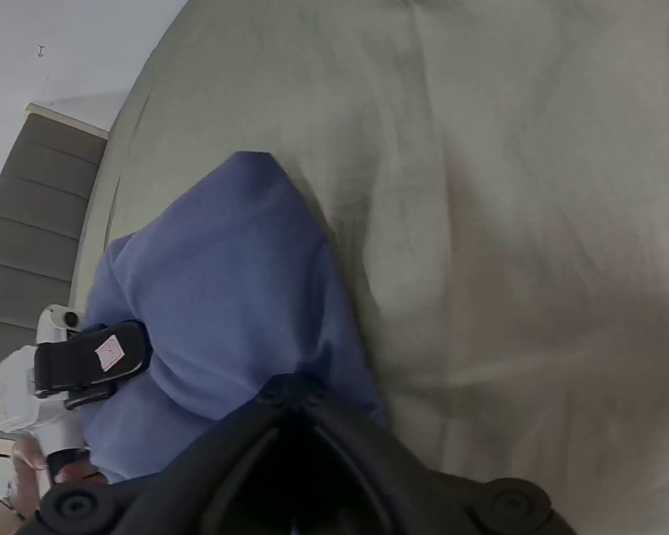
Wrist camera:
- Find the depth of pixel (26, 114). Tell me briefly.
- Estimated at 680 millimeters.
- Is the separation between pixel (63, 73) and the camera under 300 millimeters? Return a boolean.
- false
- Next: pixel (451, 218) or pixel (85, 450), which is closer to the camera? Answer in a sentence.
- Pixel (451, 218) is nearer.
- What's the depth to pixel (365, 262)? Tell me briefly.
- 108 millimeters or so.
